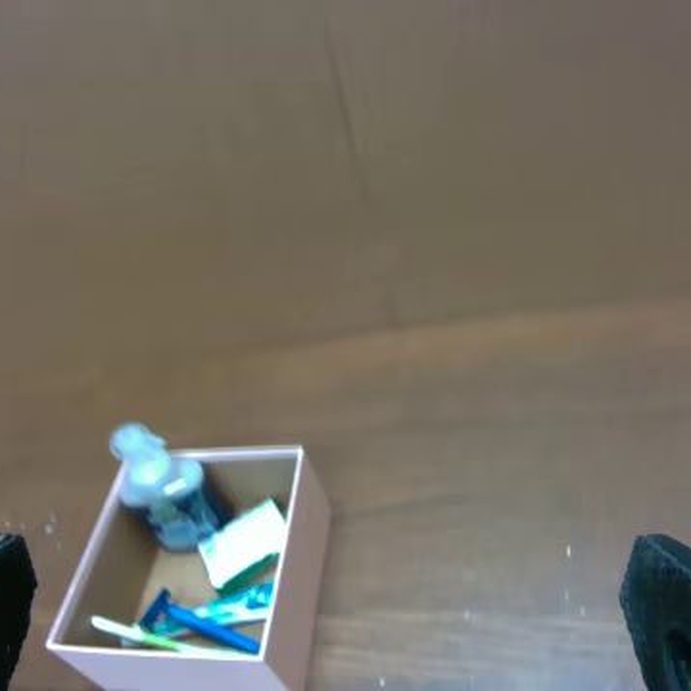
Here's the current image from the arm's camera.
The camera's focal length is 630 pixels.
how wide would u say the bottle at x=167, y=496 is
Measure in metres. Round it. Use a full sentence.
The physical width of the bottle at x=167, y=496 comes out to 0.07 metres.
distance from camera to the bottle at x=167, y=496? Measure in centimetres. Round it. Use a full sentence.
Along the camera's viewing axis, the bottle at x=167, y=496 is 57 centimetres out.
